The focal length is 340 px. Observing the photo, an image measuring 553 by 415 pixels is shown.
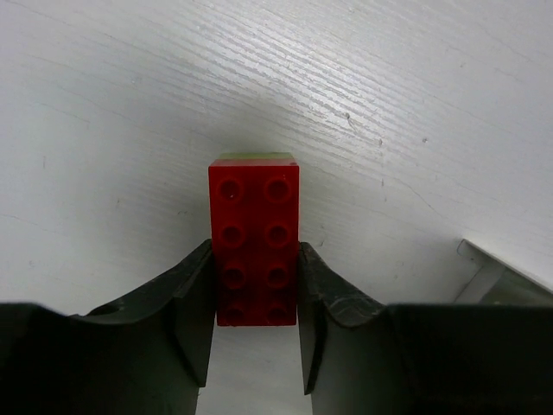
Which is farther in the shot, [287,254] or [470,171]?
[470,171]

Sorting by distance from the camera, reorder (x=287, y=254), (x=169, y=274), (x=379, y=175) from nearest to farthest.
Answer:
(x=169, y=274), (x=287, y=254), (x=379, y=175)

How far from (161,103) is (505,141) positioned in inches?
6.13

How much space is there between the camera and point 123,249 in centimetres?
16.4

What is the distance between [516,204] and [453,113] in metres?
0.06

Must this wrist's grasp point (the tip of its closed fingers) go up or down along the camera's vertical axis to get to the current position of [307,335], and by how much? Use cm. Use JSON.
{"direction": "down", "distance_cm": 1.9}

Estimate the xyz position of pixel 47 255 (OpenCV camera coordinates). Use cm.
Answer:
(-10.9, 2.2, 16.4)

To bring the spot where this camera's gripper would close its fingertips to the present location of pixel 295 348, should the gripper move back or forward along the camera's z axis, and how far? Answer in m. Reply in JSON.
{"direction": "forward", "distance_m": 0.032}

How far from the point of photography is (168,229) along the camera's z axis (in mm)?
162

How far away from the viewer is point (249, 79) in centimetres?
14.4

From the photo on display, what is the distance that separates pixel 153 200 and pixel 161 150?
0.02 m

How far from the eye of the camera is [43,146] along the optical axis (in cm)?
15.0

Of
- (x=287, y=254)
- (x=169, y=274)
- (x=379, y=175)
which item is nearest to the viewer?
(x=169, y=274)

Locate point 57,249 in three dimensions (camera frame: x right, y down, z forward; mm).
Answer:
(-103, 19, 163)

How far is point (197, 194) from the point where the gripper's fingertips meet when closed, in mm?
38

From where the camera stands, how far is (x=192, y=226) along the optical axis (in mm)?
161

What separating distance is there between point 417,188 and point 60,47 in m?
0.17

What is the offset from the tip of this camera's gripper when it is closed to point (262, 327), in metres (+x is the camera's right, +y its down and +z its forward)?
(0.001, 0.044, 0.028)

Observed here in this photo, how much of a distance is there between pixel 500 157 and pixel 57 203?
0.21m

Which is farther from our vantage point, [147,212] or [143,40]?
[147,212]

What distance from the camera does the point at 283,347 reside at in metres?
0.18

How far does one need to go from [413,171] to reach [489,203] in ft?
0.14

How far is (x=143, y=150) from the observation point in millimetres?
151

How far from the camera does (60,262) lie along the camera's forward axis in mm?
165

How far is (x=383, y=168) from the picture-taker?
156mm

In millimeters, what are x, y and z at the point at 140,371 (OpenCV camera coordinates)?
(-23, 29, 60)

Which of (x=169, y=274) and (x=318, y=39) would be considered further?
(x=318, y=39)
